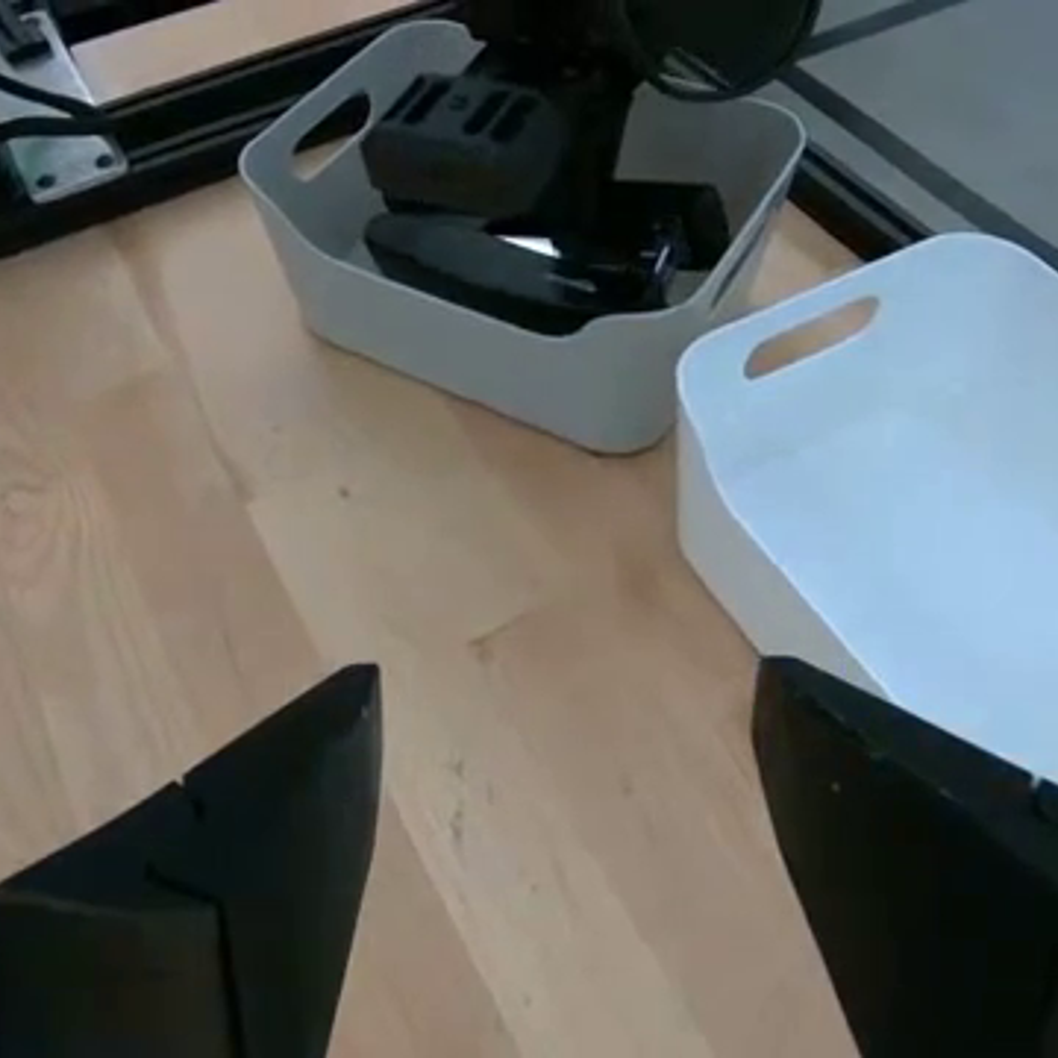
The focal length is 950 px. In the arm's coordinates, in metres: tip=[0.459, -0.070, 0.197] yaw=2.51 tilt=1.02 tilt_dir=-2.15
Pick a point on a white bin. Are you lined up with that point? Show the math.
White bin: pixel (1003, 524)
Where the gripper would land if lowered vertically: (571, 1026)
Gap right in the image ≈ 0.169 m
Gap up in the image ≈ 0.163 m
Image right, in the arm's axes = (cos(yaw), sin(yaw)) = (cos(2.51), sin(2.51)) = (-0.807, 0.590)
Image up, in the arm's axes = (-sin(yaw), cos(yaw)) = (-0.590, -0.807)
Move = gap right × image right + gap up × image up = 0.169 × (-0.807, 0.590) + 0.163 × (-0.590, -0.807) = (-0.233, -0.032) m
Target = tip + move = (0.459, -0.070) + (-0.233, -0.032) = (0.226, -0.102) m
Length of the move = √((-0.233)² + (-0.032)²) = 0.235 m
Lined up (within 0.02 m)? 0.235 ≥ 0.02, so no
